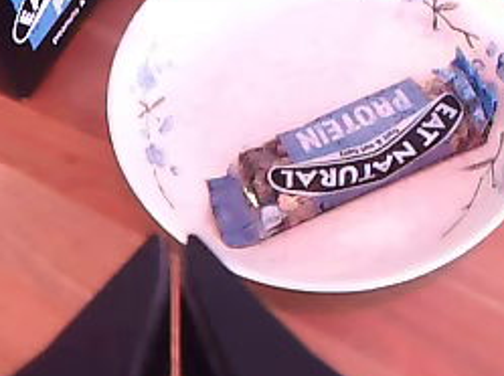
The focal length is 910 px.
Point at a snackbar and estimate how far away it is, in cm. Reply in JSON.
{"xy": [409, 126], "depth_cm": 39.9}
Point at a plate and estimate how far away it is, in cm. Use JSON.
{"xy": [292, 21], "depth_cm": 46.2}
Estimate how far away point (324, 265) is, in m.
0.386
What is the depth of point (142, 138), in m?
0.422
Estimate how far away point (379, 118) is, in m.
0.405
